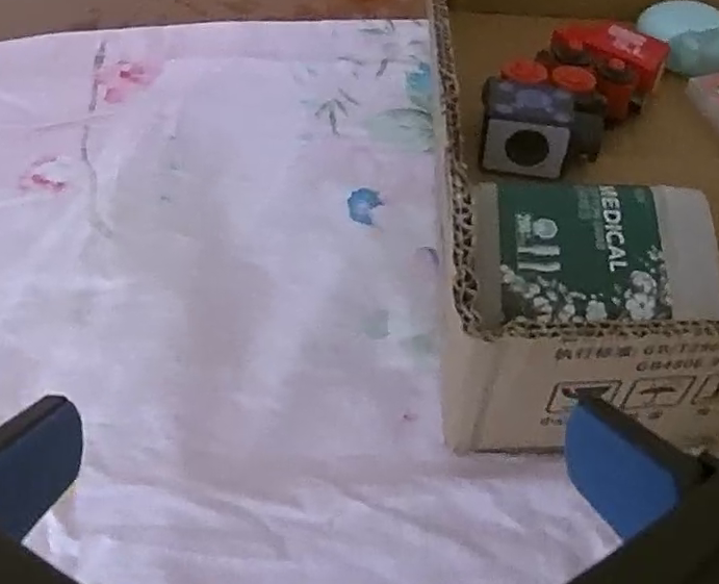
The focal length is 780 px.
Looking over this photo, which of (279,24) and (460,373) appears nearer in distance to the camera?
(460,373)

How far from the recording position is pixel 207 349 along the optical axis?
27.3cm

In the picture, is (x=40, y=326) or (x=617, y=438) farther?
(x=40, y=326)

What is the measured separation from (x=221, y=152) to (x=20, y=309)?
0.111 meters

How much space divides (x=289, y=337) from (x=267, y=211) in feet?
0.200

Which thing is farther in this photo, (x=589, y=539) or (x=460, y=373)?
(x=589, y=539)

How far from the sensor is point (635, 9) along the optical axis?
0.374 m

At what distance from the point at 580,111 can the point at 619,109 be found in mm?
30

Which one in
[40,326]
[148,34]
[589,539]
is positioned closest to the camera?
[589,539]

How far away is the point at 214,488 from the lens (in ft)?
0.794

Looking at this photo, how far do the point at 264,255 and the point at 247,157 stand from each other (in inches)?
2.14

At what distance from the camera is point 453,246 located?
211 mm

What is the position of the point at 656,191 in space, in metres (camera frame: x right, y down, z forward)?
(0.099, -0.032, 0.244)

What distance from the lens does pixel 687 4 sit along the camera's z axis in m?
0.353

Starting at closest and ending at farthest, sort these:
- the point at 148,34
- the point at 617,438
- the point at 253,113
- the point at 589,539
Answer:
1. the point at 617,438
2. the point at 589,539
3. the point at 253,113
4. the point at 148,34

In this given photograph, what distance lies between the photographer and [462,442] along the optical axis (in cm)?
24.3

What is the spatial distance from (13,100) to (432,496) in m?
0.277

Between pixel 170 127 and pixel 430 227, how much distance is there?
12.8 cm

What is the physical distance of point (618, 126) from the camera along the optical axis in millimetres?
323

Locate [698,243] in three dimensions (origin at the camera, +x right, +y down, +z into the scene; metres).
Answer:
(0.109, -0.014, 0.233)

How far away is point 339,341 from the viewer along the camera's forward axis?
277 millimetres

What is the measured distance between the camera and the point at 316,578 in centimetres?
22.7

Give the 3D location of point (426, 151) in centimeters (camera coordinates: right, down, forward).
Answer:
(2.9, -6.1, 33.4)
